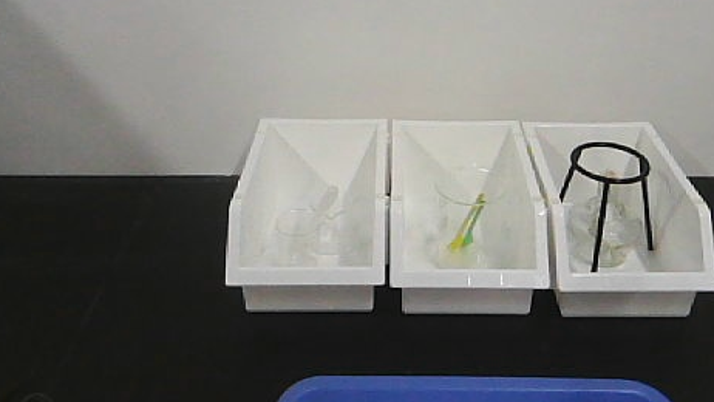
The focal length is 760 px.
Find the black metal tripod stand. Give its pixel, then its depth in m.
(575, 152), 0.909 m
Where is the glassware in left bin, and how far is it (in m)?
(323, 238), 0.876 m
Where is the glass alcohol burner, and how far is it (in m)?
(584, 192), 0.939 m
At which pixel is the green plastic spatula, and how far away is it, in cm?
(469, 240), 84.3 cm
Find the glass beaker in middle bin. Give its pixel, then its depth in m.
(465, 232), 0.837 m
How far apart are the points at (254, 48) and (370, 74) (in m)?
0.147
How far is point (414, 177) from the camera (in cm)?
93.5
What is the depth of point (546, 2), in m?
0.915
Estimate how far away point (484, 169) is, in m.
0.927
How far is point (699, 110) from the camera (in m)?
0.987
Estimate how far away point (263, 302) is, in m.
0.765
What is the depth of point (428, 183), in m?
0.939
